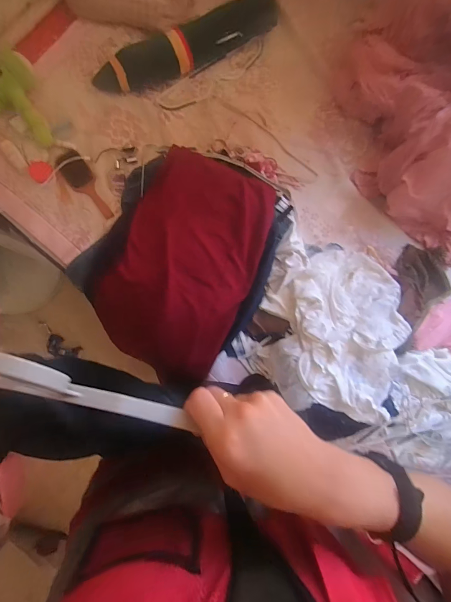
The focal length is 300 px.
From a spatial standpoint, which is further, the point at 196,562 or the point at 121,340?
the point at 121,340

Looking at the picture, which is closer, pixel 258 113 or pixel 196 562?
pixel 196 562

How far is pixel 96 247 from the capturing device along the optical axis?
894mm

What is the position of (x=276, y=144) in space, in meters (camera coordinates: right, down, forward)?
(0.160, -0.493, 0.948)

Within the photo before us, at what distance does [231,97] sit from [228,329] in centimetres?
73.6

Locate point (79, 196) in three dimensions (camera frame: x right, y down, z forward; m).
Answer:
(-0.447, -0.318, 0.916)

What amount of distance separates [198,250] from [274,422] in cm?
65.4

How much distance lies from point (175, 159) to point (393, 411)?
3.102 feet

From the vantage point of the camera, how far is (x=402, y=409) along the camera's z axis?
907mm

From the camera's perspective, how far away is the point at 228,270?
0.852 metres

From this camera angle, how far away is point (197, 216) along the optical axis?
32.08 inches

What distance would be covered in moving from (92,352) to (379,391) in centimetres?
111.4

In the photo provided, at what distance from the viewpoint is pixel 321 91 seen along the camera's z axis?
95.4 cm

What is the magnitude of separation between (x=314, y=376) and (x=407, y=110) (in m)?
0.772

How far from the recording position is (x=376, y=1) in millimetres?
935

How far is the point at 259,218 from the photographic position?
82.8cm

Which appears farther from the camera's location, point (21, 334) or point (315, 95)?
point (21, 334)

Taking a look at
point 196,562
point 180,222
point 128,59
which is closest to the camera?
point 196,562

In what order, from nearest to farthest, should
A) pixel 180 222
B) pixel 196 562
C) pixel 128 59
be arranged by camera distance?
pixel 196 562
pixel 180 222
pixel 128 59

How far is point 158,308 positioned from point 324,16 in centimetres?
115.8

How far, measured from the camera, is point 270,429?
223 millimetres

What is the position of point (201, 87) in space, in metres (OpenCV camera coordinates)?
(-0.075, -0.680, 0.955)

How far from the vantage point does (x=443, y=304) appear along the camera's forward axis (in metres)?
0.918
